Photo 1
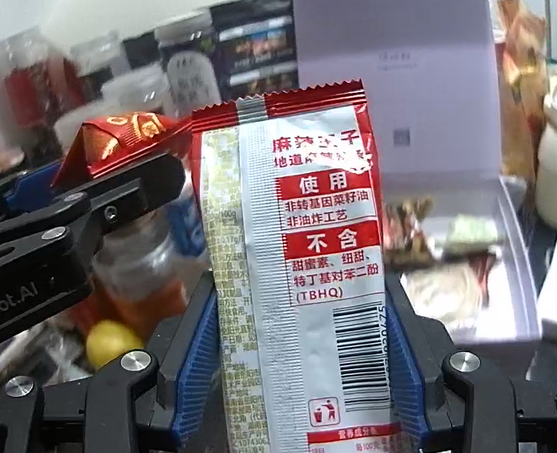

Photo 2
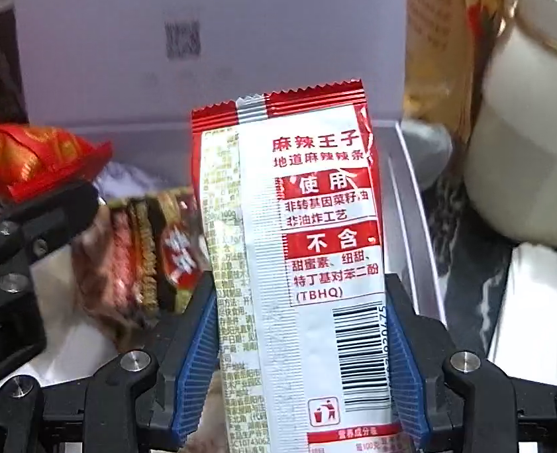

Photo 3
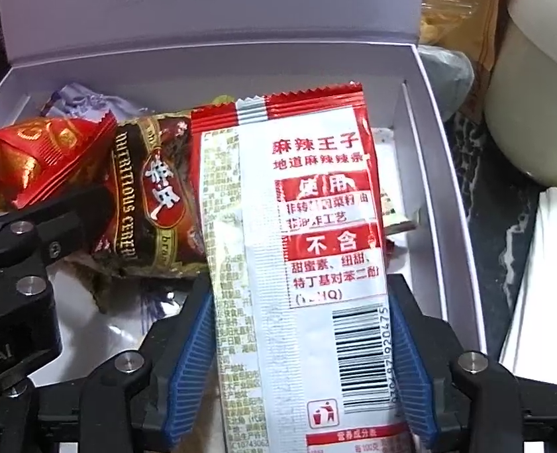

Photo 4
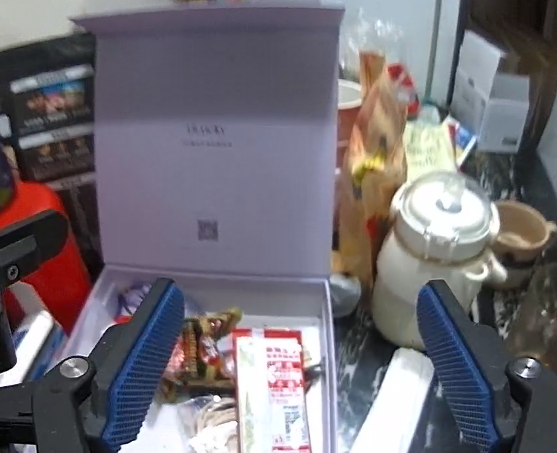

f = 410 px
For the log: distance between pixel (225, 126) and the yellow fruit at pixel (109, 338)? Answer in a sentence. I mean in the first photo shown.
The distance is about 283 mm.

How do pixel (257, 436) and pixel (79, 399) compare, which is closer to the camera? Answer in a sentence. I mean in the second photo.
That's pixel (79, 399).

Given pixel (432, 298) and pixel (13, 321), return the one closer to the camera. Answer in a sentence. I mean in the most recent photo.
The nearer one is pixel (432, 298).

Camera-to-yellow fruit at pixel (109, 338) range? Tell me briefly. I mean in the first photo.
Depth: 335 mm.

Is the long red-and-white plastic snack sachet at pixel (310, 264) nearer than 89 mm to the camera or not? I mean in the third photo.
no

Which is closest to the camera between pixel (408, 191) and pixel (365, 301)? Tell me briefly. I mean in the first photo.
Closer: pixel (365, 301)

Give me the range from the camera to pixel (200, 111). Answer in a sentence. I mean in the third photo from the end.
It's 130 mm away.

